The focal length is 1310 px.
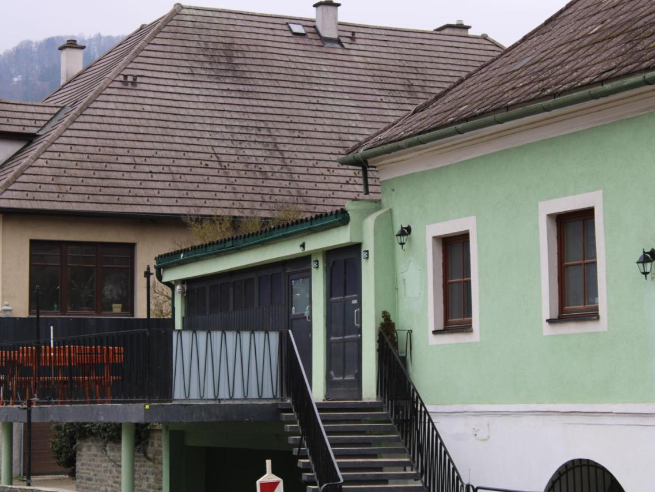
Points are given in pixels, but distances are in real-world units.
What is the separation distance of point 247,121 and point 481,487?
815 inches

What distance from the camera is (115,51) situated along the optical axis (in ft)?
128

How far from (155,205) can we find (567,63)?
17.1 m

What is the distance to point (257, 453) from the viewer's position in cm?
2561

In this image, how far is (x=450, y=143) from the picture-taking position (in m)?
16.8

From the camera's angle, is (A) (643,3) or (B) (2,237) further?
(B) (2,237)

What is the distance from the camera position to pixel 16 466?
29.9 m

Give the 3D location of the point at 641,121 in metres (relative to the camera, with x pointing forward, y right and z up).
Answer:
(13.92, 3.35, 1.32)

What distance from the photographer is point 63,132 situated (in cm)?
3200

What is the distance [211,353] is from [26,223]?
13.2 meters

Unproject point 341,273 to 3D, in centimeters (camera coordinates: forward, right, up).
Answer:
(1908, 21, -40)

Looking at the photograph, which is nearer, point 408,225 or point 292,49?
point 408,225

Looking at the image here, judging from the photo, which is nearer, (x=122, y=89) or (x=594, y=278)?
(x=594, y=278)

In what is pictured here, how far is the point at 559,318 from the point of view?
15094mm

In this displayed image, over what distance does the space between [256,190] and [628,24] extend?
17930mm

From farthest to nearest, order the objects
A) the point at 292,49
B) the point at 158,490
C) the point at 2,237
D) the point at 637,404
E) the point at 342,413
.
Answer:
the point at 292,49 > the point at 2,237 > the point at 158,490 > the point at 342,413 > the point at 637,404

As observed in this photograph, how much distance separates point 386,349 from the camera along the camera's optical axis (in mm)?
17822

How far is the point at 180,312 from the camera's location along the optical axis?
2523 cm

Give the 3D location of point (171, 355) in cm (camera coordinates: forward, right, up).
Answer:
(1830, -219, -153)

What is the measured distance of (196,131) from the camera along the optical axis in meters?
33.6

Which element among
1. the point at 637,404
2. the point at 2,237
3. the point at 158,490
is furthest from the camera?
the point at 2,237

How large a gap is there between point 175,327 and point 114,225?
6.19 meters

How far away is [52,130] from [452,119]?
59.9 feet
